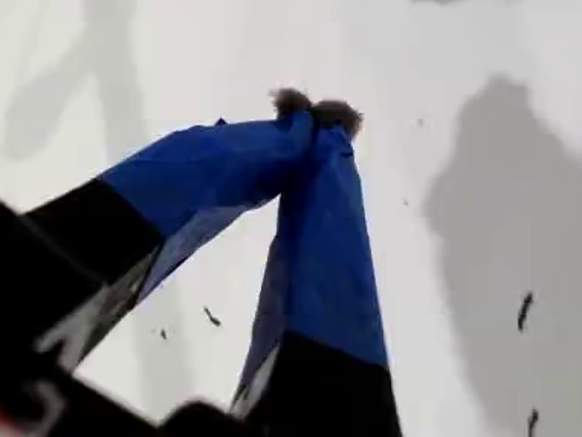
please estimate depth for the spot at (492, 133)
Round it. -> Roughly 9in from the viewpoint.
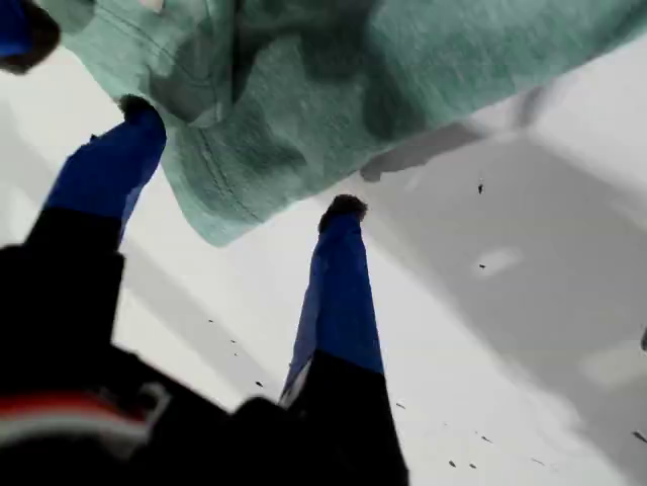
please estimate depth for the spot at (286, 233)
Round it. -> Roughly 7in from the viewpoint.
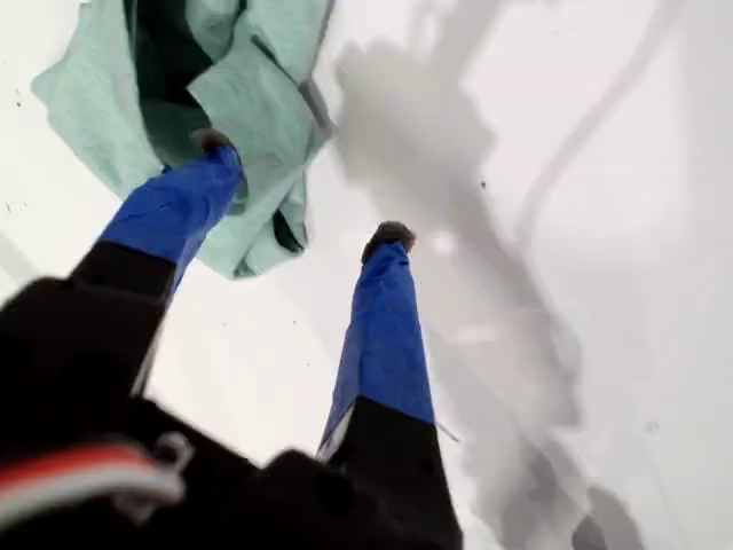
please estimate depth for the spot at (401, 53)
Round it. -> Roughly 10in from the viewpoint.
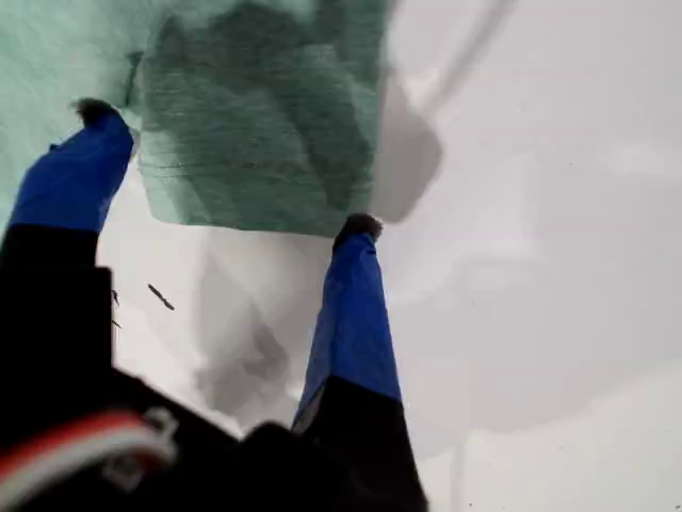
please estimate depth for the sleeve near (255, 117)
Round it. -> Roughly 7in from the viewpoint.
